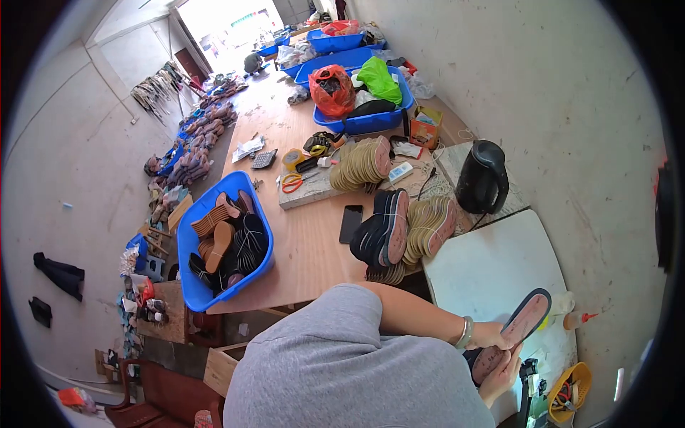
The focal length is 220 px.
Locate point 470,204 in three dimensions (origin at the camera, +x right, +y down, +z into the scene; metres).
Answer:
(0.471, -0.044, 0.679)

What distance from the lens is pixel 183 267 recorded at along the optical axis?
0.80 meters

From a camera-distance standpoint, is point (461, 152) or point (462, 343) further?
point (461, 152)

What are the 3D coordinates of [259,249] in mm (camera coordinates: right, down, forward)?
(-276, 114, 740)

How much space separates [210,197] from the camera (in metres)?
1.01

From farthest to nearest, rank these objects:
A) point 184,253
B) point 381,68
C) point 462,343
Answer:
point 381,68 > point 184,253 > point 462,343

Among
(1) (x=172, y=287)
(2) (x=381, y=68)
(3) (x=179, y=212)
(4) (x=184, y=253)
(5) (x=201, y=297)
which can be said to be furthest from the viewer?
(3) (x=179, y=212)

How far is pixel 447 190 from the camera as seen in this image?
79.8 centimetres

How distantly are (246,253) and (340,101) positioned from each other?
84.2 cm

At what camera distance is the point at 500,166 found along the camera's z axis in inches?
19.10

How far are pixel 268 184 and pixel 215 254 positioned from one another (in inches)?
18.54

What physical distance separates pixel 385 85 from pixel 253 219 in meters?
0.95

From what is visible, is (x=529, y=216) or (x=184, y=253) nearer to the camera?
(x=529, y=216)

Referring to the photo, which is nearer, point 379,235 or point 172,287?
point 379,235

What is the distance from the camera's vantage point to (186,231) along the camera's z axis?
92.3 cm

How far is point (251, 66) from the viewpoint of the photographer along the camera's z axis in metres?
3.82

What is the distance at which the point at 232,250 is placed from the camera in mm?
867

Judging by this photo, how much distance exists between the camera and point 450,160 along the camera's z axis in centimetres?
82.5

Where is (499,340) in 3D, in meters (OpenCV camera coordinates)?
(0.317, 0.242, 0.292)

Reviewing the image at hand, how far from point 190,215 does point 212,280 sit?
409mm

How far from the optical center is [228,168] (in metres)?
1.30

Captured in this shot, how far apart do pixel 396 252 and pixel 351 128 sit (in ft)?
2.03

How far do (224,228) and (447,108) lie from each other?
1318mm
